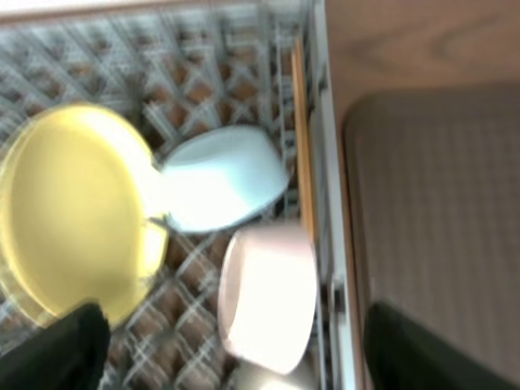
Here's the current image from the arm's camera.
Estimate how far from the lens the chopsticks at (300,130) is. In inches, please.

around 13.2 in

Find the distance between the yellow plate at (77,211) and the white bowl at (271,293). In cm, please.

around 17.7 cm

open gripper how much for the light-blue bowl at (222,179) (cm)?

around 10.0 cm

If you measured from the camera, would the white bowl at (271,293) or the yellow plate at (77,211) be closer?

the white bowl

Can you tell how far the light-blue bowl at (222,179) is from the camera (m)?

around 0.275 m

